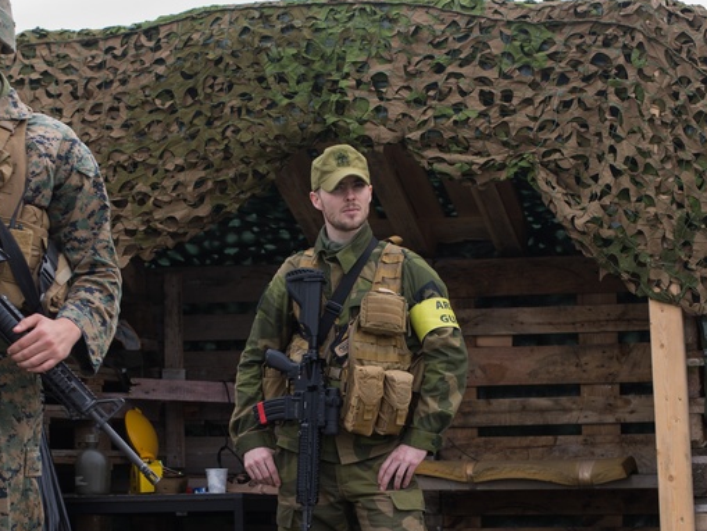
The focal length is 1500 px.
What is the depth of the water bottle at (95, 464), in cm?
648.8
